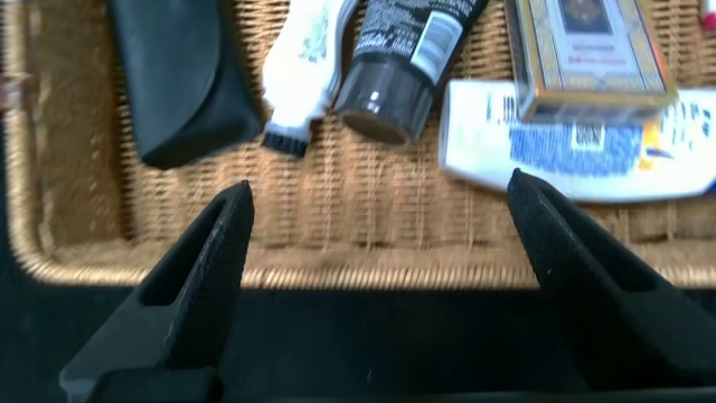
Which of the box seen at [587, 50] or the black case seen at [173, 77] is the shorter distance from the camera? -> The box.
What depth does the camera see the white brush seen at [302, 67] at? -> 8.1 inches.
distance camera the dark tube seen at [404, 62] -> 7.1 inches.
